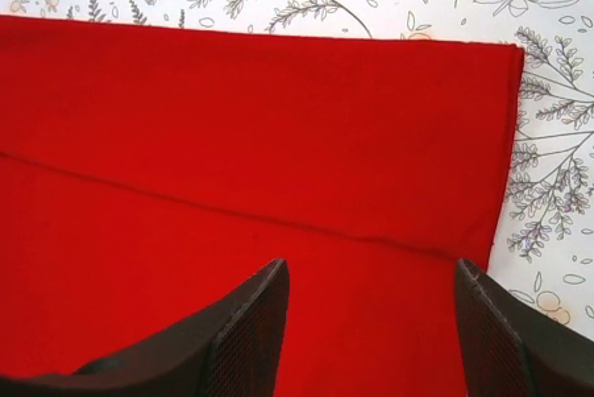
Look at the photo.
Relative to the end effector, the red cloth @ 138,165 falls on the left.
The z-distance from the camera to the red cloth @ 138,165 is 29.2 centimeters.
